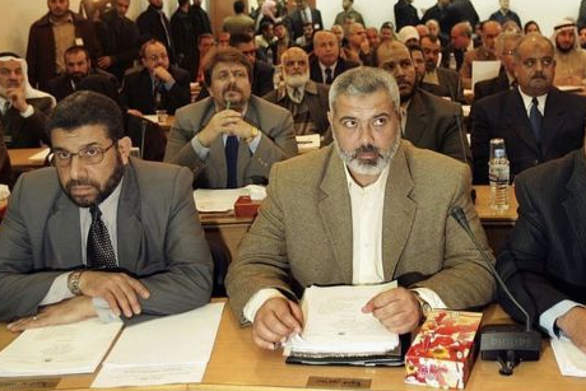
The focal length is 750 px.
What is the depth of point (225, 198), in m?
3.404
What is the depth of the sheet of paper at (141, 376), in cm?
173.9
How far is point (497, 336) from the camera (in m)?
1.764
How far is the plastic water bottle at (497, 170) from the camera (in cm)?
328.9
